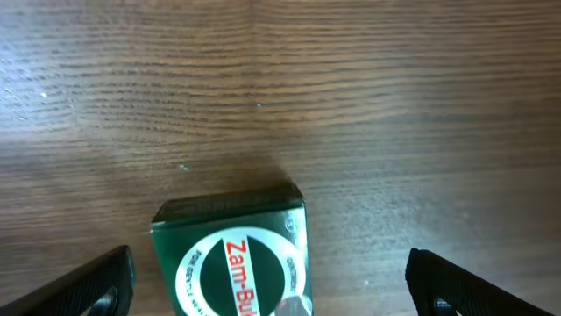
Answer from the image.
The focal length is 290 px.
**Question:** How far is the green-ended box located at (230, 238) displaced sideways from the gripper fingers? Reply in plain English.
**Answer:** To be in line with the green-ended box, the fingertips should slide 0.7 inches to the left.

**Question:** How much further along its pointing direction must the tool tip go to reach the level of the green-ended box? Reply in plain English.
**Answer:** Depth-wise, along the approach, the green-ended box lies in front of the fingers by 0.8 inches.

